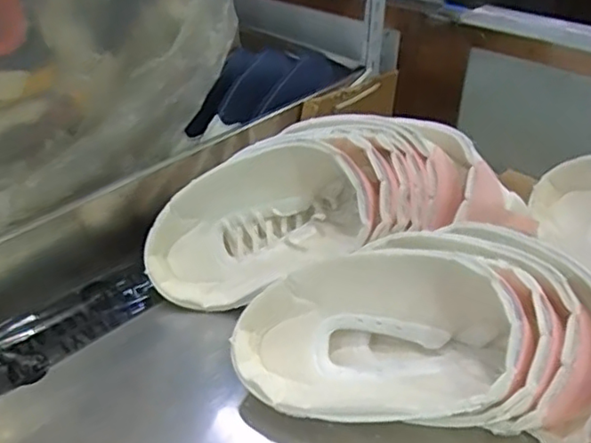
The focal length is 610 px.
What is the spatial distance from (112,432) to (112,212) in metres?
0.216

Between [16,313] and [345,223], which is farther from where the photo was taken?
[345,223]

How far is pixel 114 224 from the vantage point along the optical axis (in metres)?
0.623

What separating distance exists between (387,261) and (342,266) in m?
0.040

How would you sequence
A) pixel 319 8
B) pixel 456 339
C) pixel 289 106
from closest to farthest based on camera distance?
pixel 456 339, pixel 289 106, pixel 319 8

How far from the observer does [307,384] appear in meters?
0.502

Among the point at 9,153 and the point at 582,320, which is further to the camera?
the point at 9,153

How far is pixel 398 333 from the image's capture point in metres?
0.538

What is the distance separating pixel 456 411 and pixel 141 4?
18.44 inches

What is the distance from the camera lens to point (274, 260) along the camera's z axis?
630 mm

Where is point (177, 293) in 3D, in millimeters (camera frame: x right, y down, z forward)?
(-117, 71, 610)

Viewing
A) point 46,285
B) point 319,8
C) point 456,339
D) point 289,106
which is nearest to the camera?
point 456,339

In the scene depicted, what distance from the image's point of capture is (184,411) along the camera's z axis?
506 millimetres

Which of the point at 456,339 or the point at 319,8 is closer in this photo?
the point at 456,339

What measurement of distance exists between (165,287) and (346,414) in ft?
0.783

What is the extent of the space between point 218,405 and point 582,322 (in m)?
0.289

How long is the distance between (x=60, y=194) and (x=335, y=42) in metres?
0.679

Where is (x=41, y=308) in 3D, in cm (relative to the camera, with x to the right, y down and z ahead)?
(-25.1, 8.6, 60.4)

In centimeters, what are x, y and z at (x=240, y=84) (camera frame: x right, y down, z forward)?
(-6.8, -17.1, 76.2)

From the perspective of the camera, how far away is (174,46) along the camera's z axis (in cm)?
65.5

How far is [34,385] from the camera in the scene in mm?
532

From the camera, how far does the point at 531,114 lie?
29.87 inches

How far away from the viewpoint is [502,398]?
435mm
